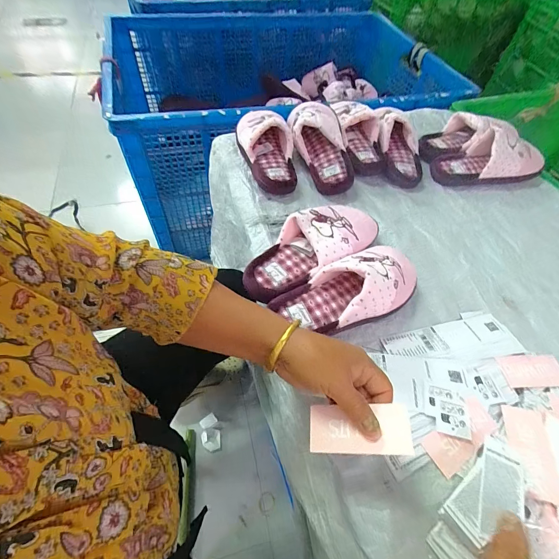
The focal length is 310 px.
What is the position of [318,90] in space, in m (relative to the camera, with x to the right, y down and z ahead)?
(0.160, -0.767, 1.271)

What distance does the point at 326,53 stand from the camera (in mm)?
1378

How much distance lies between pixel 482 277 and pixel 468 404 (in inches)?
9.19

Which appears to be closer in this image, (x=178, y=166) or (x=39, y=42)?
(x=178, y=166)

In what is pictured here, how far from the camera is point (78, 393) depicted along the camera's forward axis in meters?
0.228

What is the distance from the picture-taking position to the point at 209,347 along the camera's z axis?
338 millimetres

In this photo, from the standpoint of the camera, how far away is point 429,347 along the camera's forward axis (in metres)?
0.424

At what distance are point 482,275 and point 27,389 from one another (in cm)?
59.5

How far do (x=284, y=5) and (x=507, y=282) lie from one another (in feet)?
4.116

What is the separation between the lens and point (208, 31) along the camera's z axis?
3.677 ft

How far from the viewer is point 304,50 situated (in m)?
1.349

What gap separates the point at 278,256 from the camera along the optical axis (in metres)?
0.469

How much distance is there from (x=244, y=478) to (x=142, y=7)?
4.660ft

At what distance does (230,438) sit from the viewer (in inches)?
31.83

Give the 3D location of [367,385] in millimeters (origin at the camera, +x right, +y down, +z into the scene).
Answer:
(89, 108, 316)

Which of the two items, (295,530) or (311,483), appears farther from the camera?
(295,530)

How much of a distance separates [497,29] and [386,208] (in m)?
2.004

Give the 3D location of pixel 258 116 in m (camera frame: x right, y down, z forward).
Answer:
(-0.043, -0.330, 0.634)

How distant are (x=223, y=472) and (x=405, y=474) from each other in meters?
0.567

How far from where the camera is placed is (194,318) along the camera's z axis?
315mm

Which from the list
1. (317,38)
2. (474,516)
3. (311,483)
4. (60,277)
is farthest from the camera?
(317,38)

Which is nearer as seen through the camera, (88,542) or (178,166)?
(88,542)

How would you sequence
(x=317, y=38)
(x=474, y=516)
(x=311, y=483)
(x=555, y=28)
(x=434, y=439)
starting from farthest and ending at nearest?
(x=555, y=28) → (x=317, y=38) → (x=311, y=483) → (x=434, y=439) → (x=474, y=516)
